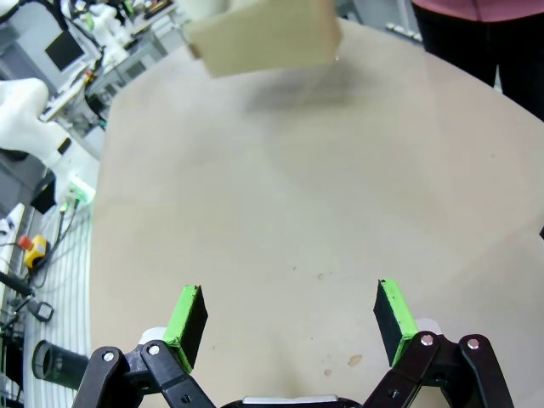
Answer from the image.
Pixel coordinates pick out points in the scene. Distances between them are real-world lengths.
<question>How far does pixel 240,121 sit from pixel 467,277? Reply in plain English.</question>
<answer>Just about 0.366 m.</answer>
<question>Camera-to-pixel 240,121 range? Reply in plain English.</question>
<answer>That's 0.449 m.</answer>
<question>Quick sanity check: pixel 244,349 more than 0.4 m out from the camera?</question>
<answer>no</answer>
<question>Pixel 205,192 is how far from the camera? Reply in plain English.</question>
<answer>0.386 m.</answer>
